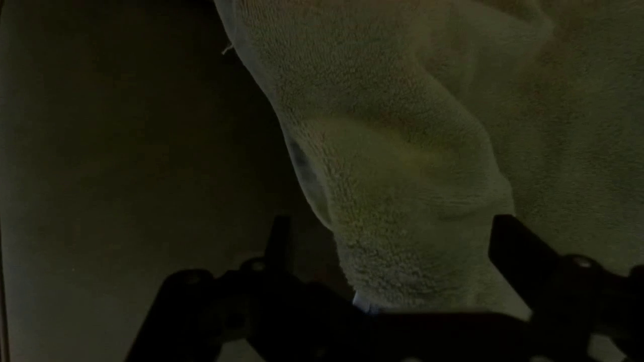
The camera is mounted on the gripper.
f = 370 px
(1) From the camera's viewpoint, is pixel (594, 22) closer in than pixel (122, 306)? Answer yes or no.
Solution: yes
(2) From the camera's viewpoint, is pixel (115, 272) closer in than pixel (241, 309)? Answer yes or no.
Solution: no
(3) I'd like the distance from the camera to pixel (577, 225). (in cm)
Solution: About 29 cm.
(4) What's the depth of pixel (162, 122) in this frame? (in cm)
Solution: I'd estimate 28 cm.
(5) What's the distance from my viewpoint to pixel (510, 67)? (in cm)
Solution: Estimated at 28 cm.
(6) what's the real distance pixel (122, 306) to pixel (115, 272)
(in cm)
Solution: Around 3 cm.
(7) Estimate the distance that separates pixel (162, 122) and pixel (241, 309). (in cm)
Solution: Roughly 21 cm in a straight line.
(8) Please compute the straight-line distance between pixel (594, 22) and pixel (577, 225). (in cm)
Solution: ~15 cm
